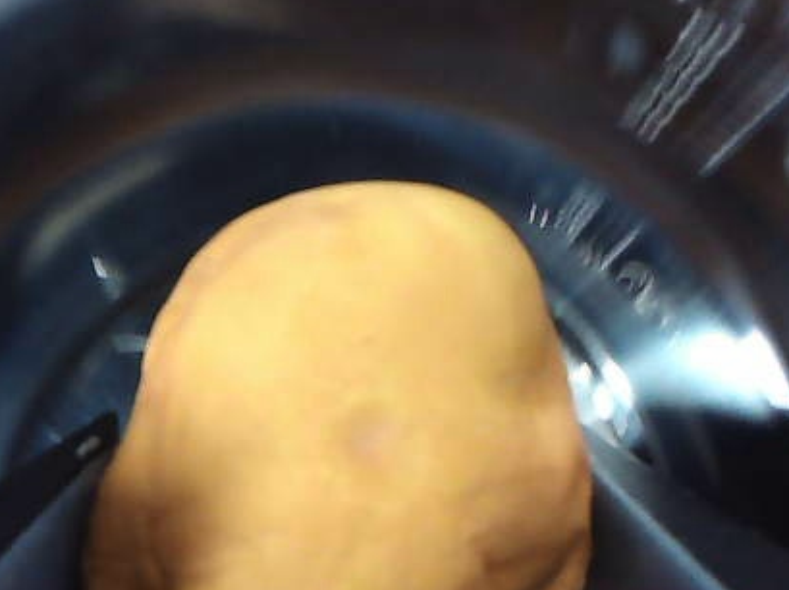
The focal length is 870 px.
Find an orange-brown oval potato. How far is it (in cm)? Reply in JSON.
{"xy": [348, 473], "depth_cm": 8.4}
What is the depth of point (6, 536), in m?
0.091
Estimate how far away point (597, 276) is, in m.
0.163
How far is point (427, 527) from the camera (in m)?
0.083
